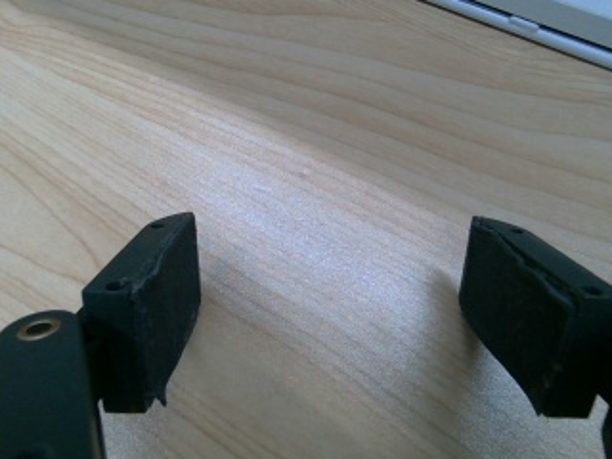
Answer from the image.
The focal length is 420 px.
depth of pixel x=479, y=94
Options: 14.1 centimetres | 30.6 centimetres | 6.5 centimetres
14.1 centimetres
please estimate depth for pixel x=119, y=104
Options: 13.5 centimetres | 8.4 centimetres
13.5 centimetres
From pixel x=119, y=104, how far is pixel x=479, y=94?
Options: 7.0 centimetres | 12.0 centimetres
12.0 centimetres
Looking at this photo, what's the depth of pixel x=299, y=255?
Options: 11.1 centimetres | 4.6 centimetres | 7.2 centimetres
11.1 centimetres
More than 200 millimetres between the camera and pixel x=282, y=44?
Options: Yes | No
No
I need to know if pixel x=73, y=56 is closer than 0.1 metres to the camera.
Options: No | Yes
No
